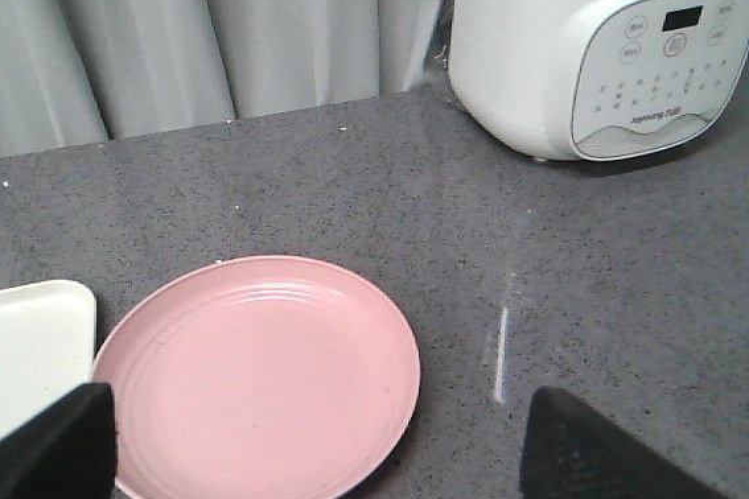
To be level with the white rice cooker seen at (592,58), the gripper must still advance 39.6 centimeters.
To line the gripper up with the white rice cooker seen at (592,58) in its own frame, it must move 4.2 centimeters up.
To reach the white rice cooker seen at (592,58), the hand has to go right.
